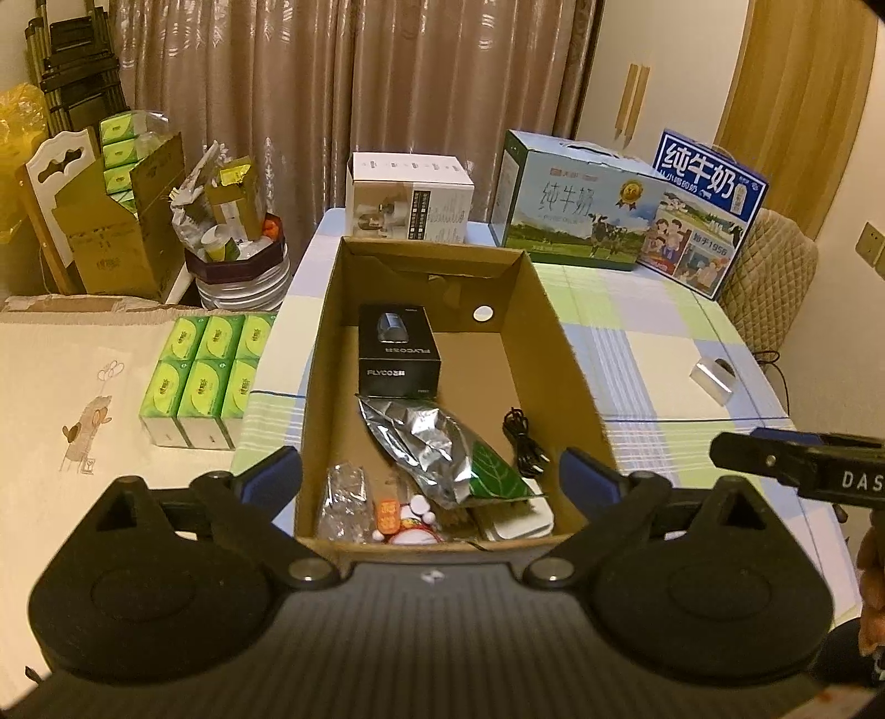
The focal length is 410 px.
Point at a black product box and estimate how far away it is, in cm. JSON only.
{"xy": [397, 348], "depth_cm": 41.0}
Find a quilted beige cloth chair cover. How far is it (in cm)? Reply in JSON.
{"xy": [766, 288], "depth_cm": 79.2}
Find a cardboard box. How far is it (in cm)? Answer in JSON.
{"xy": [401, 196], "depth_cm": 57.7}
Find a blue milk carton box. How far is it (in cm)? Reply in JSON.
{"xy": [708, 210], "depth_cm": 61.9}
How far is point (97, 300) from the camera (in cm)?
86.7
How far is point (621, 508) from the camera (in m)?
0.08
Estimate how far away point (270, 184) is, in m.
1.49
